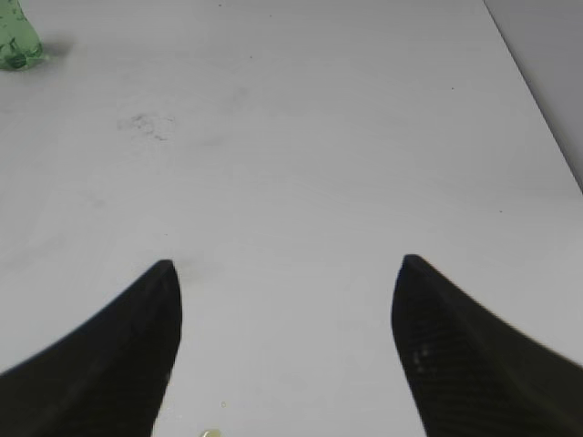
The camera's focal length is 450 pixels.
### the depth at the point at (87, 58)? Give it in millimetres. No need to be exact.
Measured from the camera, the point at (87, 58) is 549 mm away.

### Camera distance of the point at (568, 405)? Give it in millimetres. No need to be exact.
The distance between the camera and the point at (568, 405) comes out to 60 mm.

### Checking: how far is the point at (179, 138) from my camera right now? Give it in millimetres. No need to be exact.
The distance between the lens and the point at (179, 138) is 462 mm.

### What's the camera's distance to the point at (373, 21)? Give it in millimetres. No need to be exact.
The point at (373, 21) sits 592 mm from the camera.

### Estimate the real-world distance between the point at (373, 21) and the point at (87, 58). Give it in millimetres. No need to be exact.
Going straight from the point at (373, 21) to the point at (87, 58) covers 363 mm.

### Work out how far the point at (532, 300) is from the camera's viewpoint. Give it in millimetres. No need to be exact.
The point at (532, 300) sits 352 mm from the camera.

